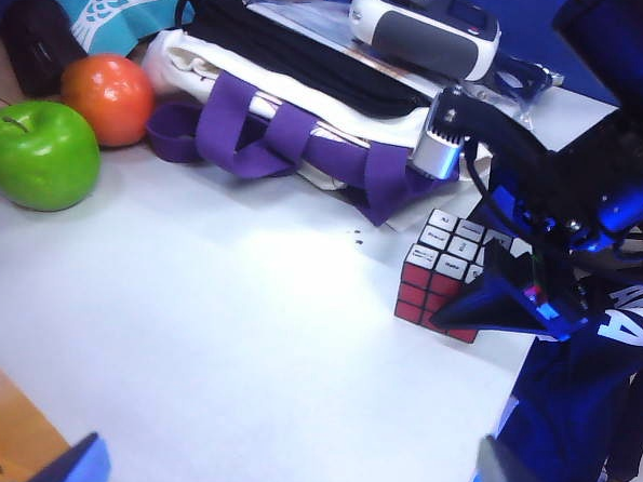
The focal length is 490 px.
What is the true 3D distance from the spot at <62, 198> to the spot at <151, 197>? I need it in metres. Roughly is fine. About 0.06m
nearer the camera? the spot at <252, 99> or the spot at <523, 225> The spot at <523, 225>
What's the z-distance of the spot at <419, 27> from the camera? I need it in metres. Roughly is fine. About 0.46m
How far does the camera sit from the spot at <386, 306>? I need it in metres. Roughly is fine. About 0.35m
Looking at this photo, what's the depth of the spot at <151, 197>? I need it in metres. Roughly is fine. About 0.42m
